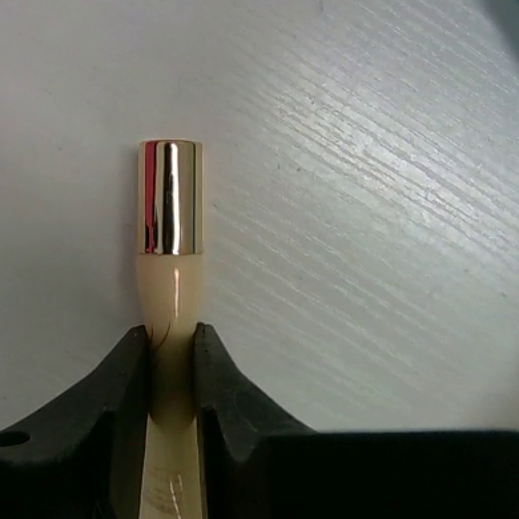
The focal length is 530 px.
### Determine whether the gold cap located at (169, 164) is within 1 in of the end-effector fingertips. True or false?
false

